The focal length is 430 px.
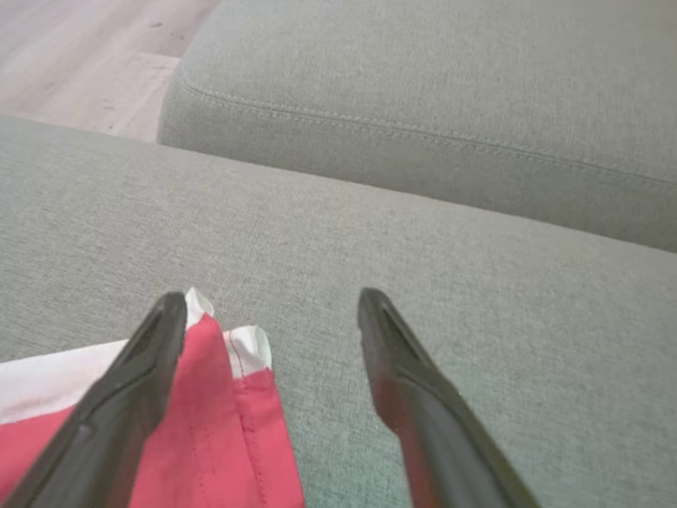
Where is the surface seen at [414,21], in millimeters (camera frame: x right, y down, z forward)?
(68, -215, 418)

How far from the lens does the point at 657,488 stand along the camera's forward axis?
0.165 meters

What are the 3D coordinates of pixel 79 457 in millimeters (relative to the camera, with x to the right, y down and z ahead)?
(-37, 30, 55)

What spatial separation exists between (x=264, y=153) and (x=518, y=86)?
0.216 m

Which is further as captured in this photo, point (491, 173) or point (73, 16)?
point (73, 16)

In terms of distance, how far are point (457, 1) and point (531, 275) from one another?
13.11 inches

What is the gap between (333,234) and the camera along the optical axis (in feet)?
0.754

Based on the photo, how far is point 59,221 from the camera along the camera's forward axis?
0.208 meters

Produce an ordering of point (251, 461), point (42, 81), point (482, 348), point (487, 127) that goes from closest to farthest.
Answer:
point (251, 461) < point (482, 348) < point (487, 127) < point (42, 81)

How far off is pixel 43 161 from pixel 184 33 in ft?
3.360

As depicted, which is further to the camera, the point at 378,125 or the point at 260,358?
the point at 378,125

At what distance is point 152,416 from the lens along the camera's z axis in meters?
0.075

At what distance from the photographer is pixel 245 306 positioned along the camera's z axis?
0.616 feet

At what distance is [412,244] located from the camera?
23.4 centimetres

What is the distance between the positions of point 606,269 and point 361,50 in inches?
10.46

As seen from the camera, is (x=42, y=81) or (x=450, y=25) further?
(x=42, y=81)

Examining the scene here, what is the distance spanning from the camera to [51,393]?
0.443ft

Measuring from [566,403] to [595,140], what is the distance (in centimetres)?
25.6

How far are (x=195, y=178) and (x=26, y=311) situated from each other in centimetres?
12.0

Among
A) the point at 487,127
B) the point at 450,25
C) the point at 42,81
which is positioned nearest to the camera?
the point at 487,127

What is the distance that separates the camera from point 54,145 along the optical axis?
10.17 inches

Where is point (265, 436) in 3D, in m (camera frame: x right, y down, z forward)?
(-0.025, 0.064, 0.145)

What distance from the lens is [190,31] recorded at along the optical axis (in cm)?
110.8
